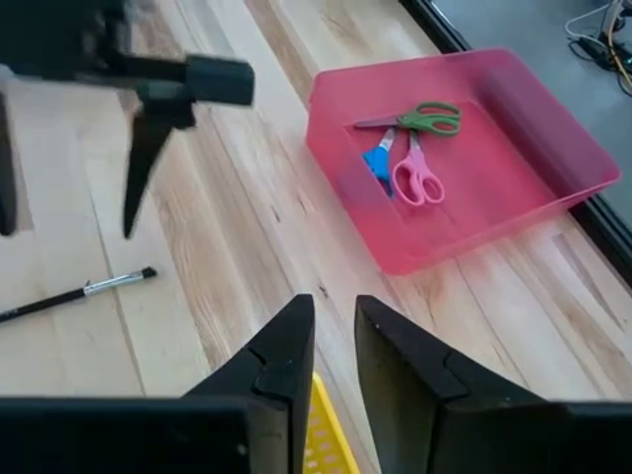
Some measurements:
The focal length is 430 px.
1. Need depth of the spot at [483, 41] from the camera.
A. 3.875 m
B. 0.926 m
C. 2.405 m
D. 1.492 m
C
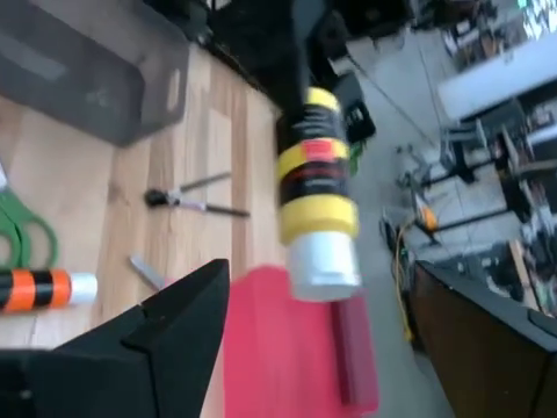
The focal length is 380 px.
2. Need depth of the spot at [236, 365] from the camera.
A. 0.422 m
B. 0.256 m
A
